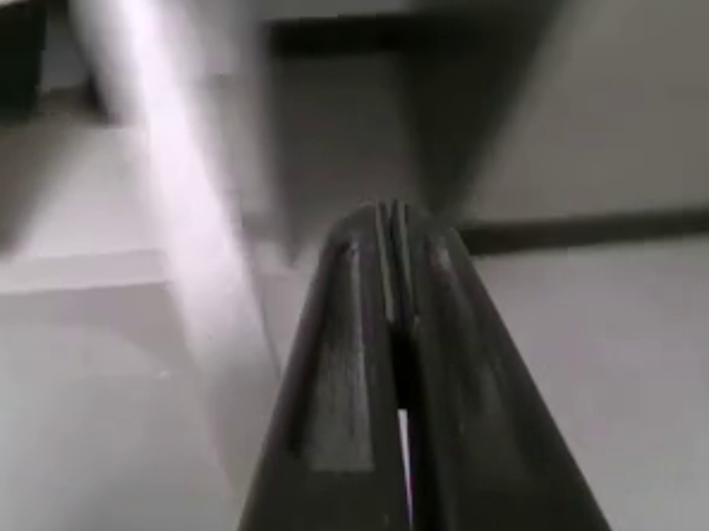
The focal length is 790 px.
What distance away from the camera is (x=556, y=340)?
0.959 metres

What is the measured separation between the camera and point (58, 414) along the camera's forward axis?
3.031 feet

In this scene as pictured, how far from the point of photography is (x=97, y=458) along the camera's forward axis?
0.915 meters

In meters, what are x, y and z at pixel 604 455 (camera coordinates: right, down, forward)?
(0.296, 0.226, 0.937)

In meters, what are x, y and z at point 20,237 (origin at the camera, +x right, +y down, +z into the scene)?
(-0.358, -0.030, 0.824)

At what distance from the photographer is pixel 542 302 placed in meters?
0.972

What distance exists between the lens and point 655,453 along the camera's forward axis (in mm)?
941

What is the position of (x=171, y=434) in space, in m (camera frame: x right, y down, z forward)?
(-0.219, 0.200, 0.922)

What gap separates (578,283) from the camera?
98.1 centimetres

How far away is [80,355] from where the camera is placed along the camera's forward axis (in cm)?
93.5

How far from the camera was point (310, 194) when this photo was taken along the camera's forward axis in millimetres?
977

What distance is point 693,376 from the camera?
0.962 meters
